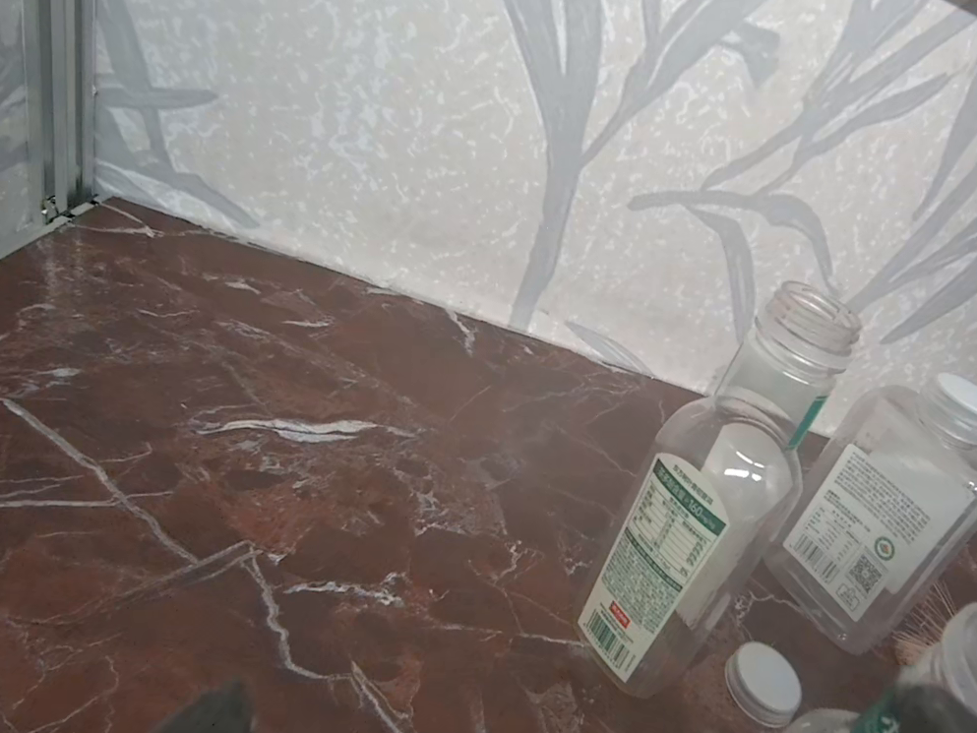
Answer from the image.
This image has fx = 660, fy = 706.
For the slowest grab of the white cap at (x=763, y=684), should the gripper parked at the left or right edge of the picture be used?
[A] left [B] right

A

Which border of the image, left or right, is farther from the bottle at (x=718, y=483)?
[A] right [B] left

B

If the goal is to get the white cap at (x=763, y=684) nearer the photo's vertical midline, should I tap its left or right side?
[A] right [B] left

A

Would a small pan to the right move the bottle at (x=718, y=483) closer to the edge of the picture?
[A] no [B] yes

A

